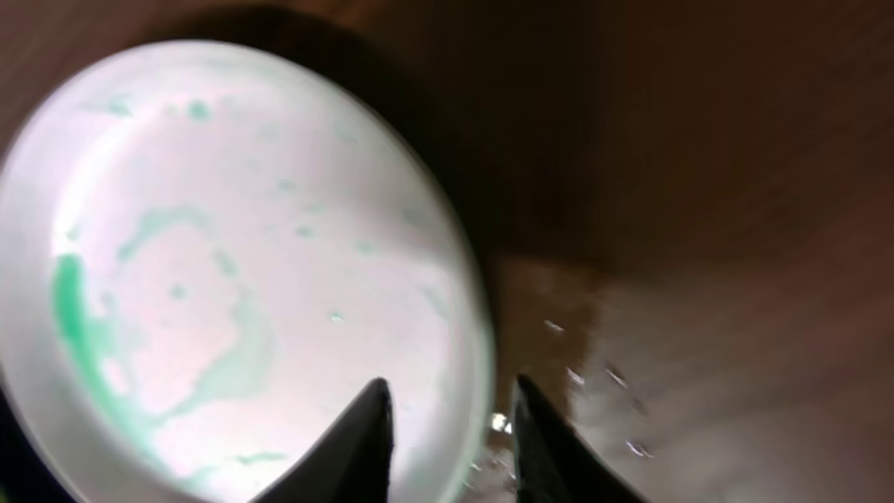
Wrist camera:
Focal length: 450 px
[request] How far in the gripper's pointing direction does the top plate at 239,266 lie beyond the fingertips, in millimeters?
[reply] ~71 mm.
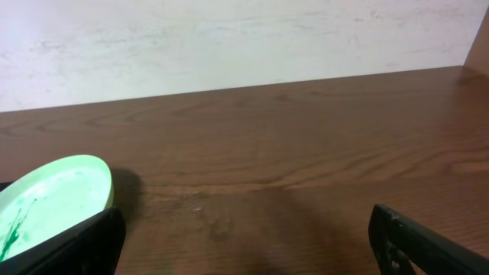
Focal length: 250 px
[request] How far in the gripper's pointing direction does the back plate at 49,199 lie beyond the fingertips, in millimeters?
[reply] ~178 mm.
